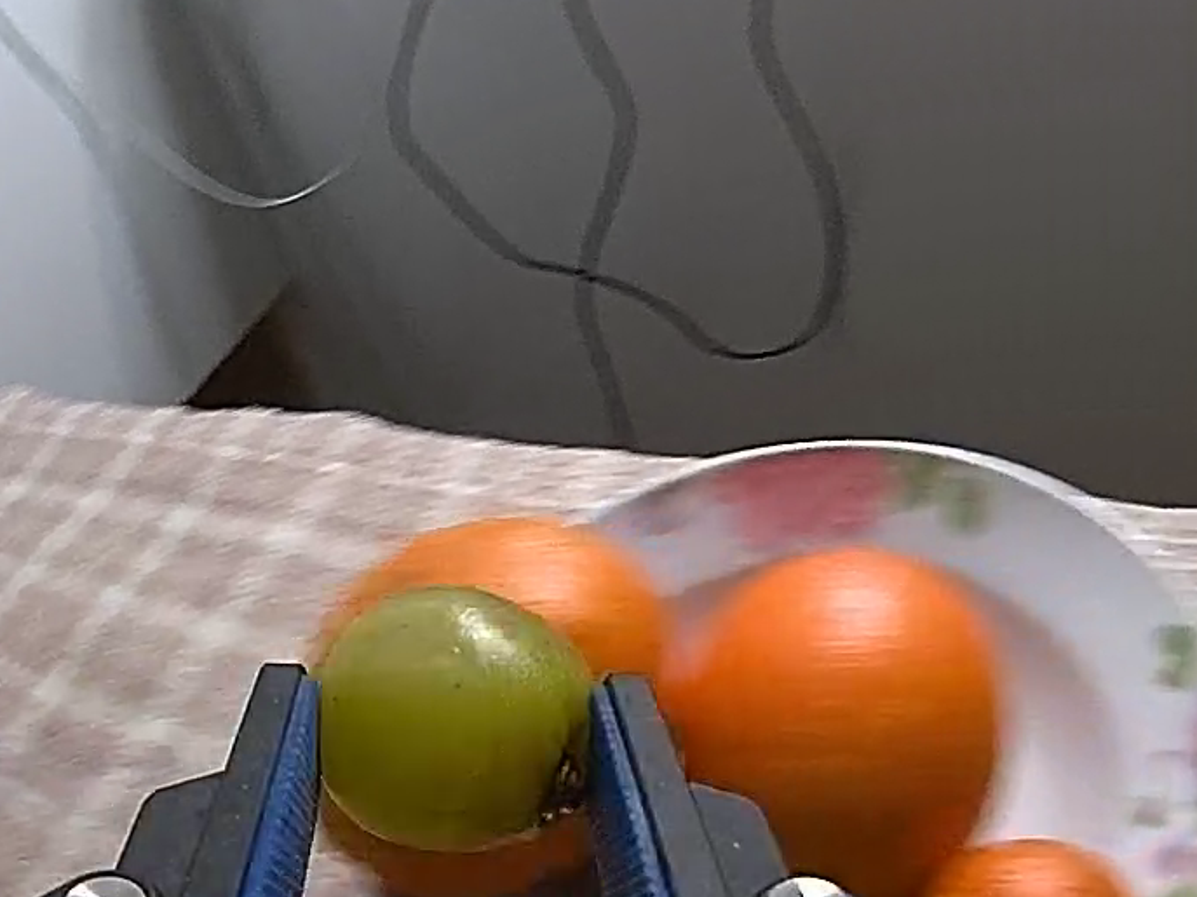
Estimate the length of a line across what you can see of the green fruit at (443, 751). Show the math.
Real size: about 3.0 cm
Opposite edges: (427, 848), (470, 590)
Size in the image = sqrt((470 - 427)^2 + (848 - 590)^2) = 262 px
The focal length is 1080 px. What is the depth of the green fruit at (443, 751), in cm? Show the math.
Distance = focal length * real size / size in the image = 1080 * 3.0 / 262 = 12.4 cm
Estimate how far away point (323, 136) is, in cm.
65.5
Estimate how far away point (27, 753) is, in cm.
30.2
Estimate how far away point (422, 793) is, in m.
0.113
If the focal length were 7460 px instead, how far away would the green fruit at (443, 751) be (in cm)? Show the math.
Distance = focal length * real size / size in the image = 7460 * 3.0 / 262 = 85.4 cm
